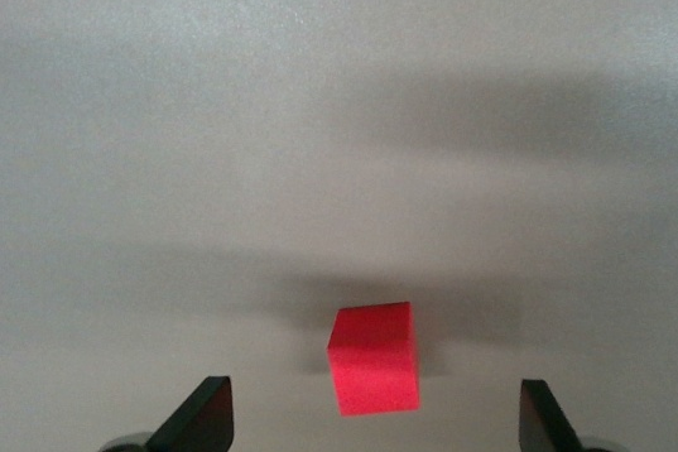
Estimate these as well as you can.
Query: how far from the red cube near (371,345) are the gripper tips right now
Use metres. No need to be exact.
Result: 0.03
